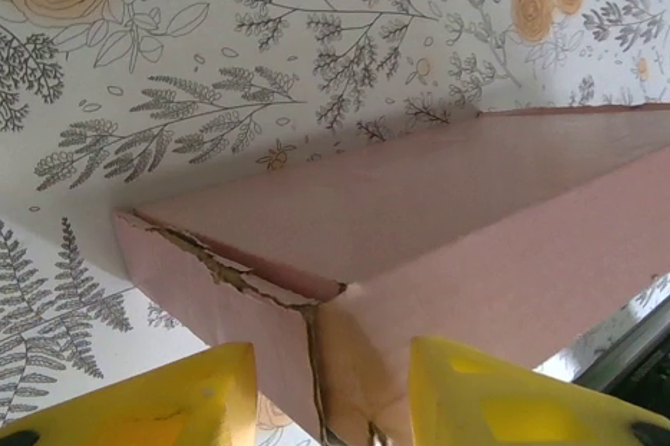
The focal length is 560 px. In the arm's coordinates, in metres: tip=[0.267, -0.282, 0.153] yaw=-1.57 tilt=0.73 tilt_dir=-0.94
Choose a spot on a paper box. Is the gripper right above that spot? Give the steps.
Paper box: pixel (504, 205)
Spot straight below the gripper: (286, 341)
Error right in the picture ≈ 0.058 m
Error up in the picture ≈ 0.021 m
Picture right, in the arm's axes = (cos(yaw), sin(yaw)) = (cos(-1.57), sin(-1.57)) = (0.001, -1.000)
Picture up, in the arm's axes = (-sin(yaw), cos(yaw)) = (1.000, 0.001)
Move = error right × picture right + error up × picture up = 0.058 × (0.001, -1.000) + 0.021 × (1.000, 0.001) = (0.021, -0.058) m
Target = tip + move = (0.267, -0.282) + (0.021, -0.058) = (0.288, -0.340) m
Distance to move = √(0.021² + (-0.058)²) = 0.062 m
Lined up (within 0.02 m)? 0.062 ≥ 0.02, so no
